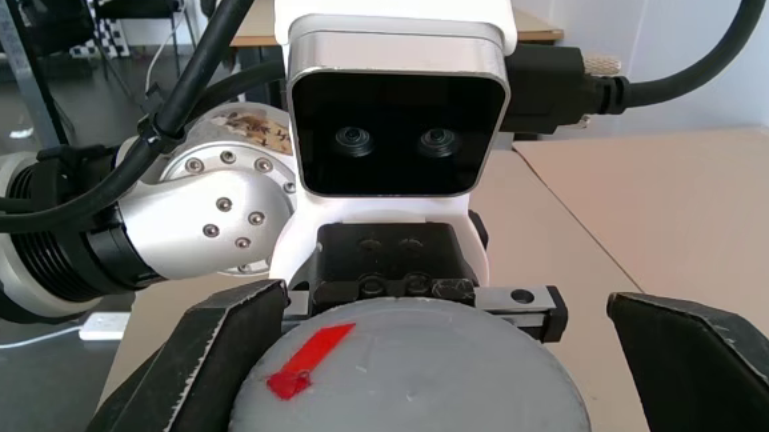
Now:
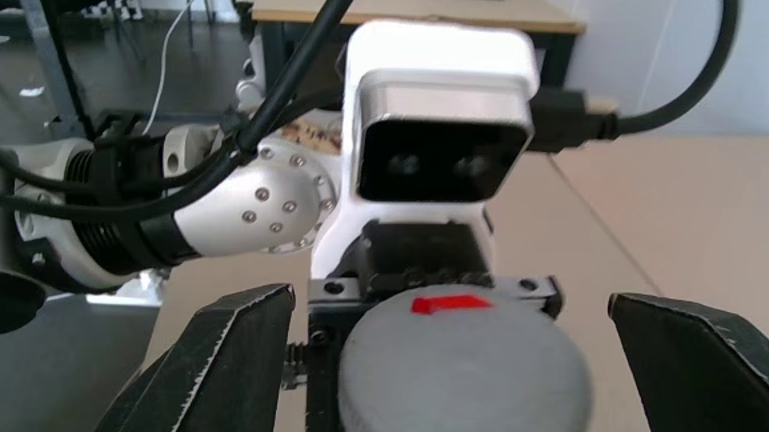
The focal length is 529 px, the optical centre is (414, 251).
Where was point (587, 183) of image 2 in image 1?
[568, 184]
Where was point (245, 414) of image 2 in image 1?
on the gripper
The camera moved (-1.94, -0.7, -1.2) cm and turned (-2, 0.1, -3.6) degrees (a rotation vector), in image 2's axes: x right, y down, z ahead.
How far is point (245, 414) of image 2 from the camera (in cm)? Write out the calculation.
In image 1: it moves with the camera, so can't triangulate
Depth by eye ~ 7.5 cm
